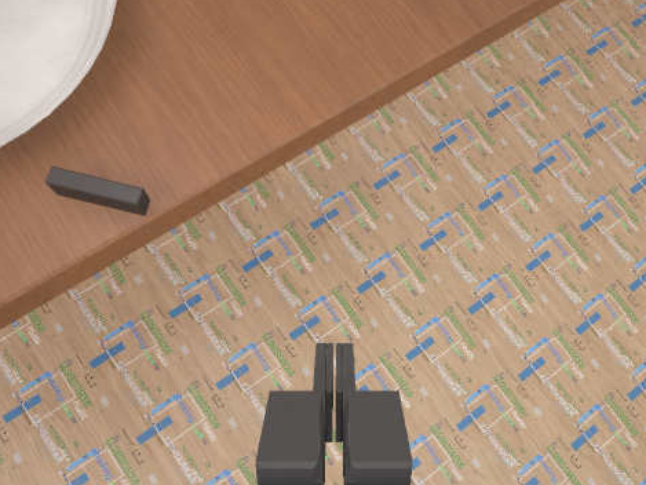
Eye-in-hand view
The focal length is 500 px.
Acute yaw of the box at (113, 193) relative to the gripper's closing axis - 12 deg
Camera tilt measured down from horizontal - 70 deg
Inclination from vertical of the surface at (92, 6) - 62 deg
